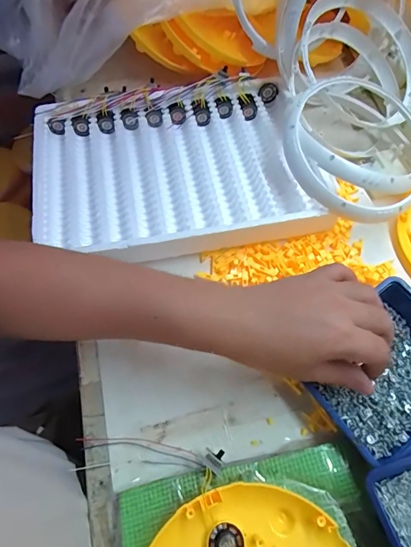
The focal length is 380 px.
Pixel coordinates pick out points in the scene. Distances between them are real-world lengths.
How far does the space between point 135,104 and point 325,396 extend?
43.3 centimetres

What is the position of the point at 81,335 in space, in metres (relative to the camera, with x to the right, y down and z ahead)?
(-0.106, 0.053, 0.325)

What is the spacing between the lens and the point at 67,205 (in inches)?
18.38

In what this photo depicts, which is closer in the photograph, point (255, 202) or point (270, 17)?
point (255, 202)

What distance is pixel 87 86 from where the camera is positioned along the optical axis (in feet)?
1.941

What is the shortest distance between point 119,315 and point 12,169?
814 mm

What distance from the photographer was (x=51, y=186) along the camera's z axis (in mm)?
465

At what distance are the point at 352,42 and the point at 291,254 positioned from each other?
32.1 cm

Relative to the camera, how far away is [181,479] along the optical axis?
339 mm

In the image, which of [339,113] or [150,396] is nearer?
[150,396]

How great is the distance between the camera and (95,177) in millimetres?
491

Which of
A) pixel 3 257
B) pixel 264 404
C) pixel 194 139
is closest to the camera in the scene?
pixel 3 257

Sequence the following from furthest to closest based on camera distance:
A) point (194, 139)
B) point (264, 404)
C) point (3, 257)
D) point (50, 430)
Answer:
point (194, 139)
point (50, 430)
point (264, 404)
point (3, 257)

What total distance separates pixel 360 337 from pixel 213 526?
0.638ft

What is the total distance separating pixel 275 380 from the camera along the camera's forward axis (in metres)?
0.387

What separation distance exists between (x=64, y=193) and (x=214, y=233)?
20.4cm

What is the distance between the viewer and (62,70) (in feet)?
1.627

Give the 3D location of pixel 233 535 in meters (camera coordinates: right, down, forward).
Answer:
(0.022, 0.211, 0.306)

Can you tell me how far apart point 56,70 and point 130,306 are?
0.383m

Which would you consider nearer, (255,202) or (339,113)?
(255,202)

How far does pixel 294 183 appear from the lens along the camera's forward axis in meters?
0.454

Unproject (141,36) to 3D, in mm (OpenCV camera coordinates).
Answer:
(-90, -334, 536)

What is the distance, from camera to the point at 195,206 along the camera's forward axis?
47.1cm
